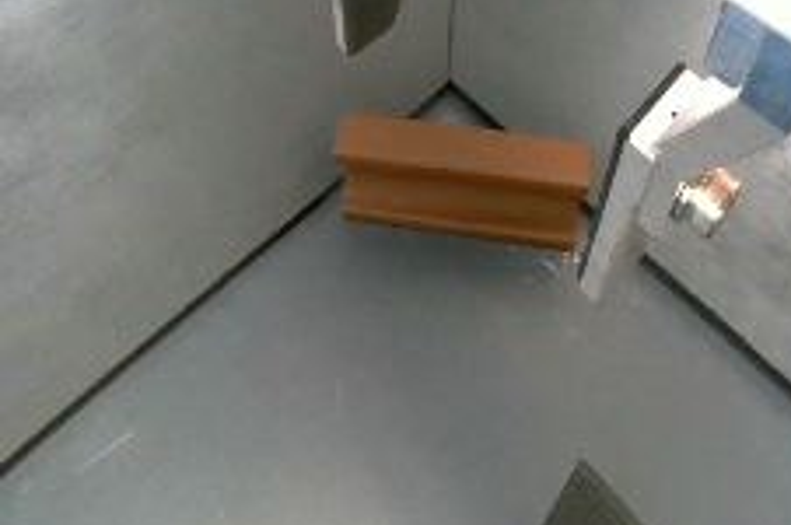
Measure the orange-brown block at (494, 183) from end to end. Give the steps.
True size ≈ 14.4 cm
Edges: (341, 162), (583, 196)
Size in the image = √((583 − 341)² + (196 − 162)²) = 244 px
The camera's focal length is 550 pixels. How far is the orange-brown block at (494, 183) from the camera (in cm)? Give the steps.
Distance = focal length × true size / size in the image = 550 × 14.4 / 244 = 32.5 cm
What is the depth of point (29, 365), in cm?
28.1
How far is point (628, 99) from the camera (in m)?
0.343
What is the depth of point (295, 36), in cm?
34.7
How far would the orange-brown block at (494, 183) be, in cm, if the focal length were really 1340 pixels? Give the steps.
Distance = focal length × true size / size in the image = 1340 × 14.4 / 244 = 79.1 cm
